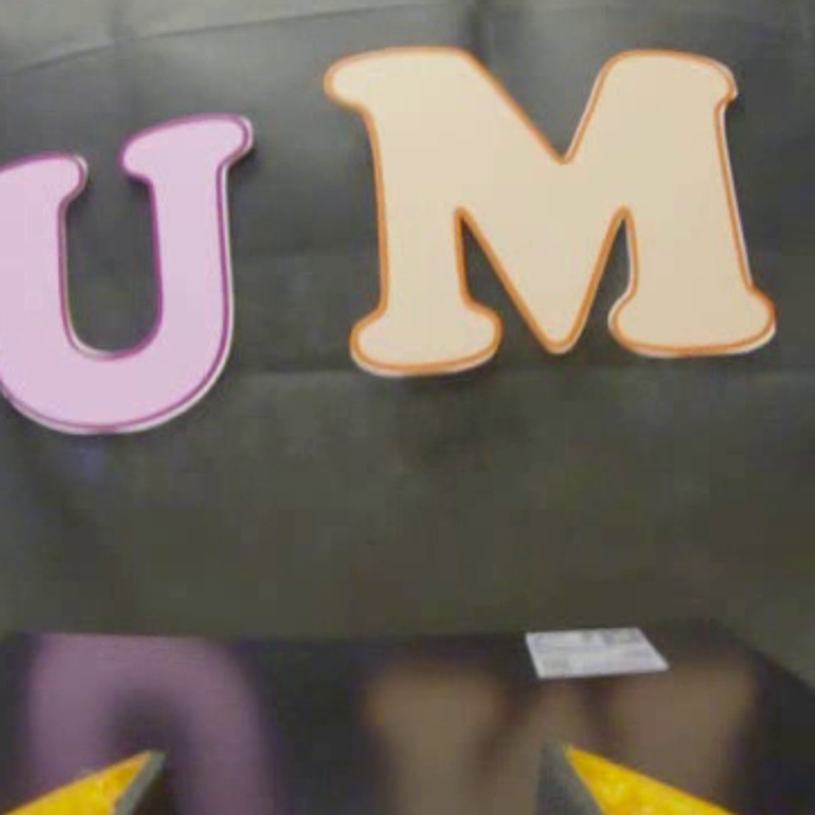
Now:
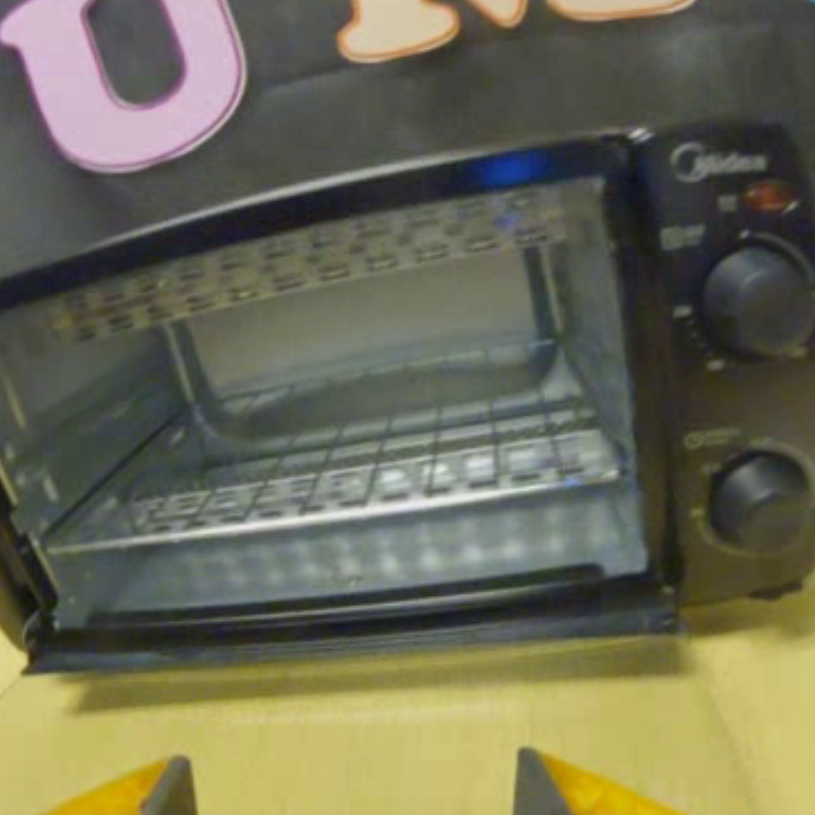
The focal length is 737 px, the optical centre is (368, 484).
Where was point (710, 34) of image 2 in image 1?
[775, 382]
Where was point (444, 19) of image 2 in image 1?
[485, 330]
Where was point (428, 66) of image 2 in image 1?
[449, 388]
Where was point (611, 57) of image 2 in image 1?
[659, 404]
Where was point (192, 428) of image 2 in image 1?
out of view
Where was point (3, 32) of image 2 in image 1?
out of view
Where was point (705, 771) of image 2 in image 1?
out of view
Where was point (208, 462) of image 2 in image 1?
out of view
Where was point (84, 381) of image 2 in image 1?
out of view
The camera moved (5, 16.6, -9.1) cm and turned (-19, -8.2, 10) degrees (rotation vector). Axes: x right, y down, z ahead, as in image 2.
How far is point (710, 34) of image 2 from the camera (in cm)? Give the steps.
Same point in image 1: (775, 382)
Lens distortion: too large to triangulate
Depth by eye ≈ 50.3 cm
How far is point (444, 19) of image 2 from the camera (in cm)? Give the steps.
Same point in image 1: (485, 330)
Lens distortion: too large to triangulate
Depth by eye ≈ 54.2 cm
